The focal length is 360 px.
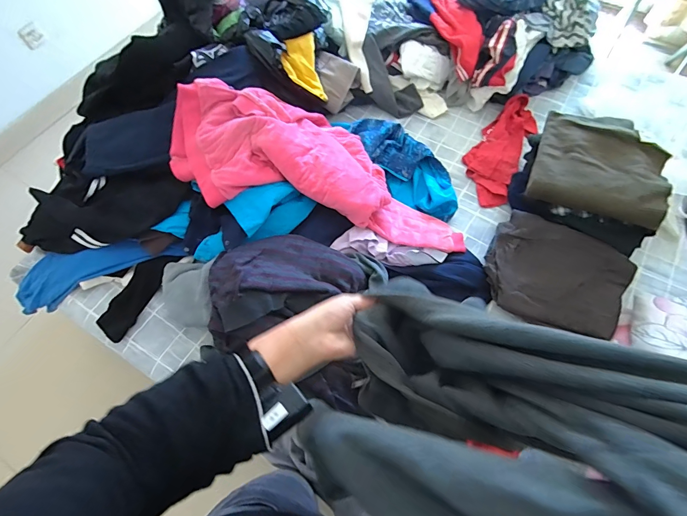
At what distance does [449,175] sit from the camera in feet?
3.399

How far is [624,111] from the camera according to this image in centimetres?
116.4

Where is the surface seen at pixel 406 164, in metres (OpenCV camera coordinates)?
(0.181, -0.266, 1.034)

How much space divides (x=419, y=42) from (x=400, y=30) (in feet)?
0.225

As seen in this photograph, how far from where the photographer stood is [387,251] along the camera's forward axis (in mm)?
902

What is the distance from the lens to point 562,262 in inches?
34.59

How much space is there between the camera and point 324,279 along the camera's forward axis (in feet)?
2.672

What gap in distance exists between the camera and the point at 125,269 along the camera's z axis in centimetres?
87.3

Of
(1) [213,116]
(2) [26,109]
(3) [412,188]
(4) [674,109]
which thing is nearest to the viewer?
(1) [213,116]

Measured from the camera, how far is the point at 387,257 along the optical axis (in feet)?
2.949

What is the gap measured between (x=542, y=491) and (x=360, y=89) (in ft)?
3.591

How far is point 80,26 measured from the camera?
128.8cm

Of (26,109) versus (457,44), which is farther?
(26,109)

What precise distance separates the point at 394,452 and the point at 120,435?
0.235m

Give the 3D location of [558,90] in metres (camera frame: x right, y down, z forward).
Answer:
(0.721, -0.561, 1.214)

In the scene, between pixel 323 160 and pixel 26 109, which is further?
pixel 26 109

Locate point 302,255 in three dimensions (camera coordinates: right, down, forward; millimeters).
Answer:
(-92, -6, 810)

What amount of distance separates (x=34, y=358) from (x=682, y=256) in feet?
6.679

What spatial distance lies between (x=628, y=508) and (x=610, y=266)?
2.936ft

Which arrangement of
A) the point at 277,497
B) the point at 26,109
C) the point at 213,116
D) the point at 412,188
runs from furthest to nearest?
the point at 26,109, the point at 412,188, the point at 213,116, the point at 277,497

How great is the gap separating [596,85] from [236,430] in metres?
1.499

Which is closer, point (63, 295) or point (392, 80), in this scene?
point (63, 295)

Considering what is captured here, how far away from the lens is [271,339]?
0.390 meters
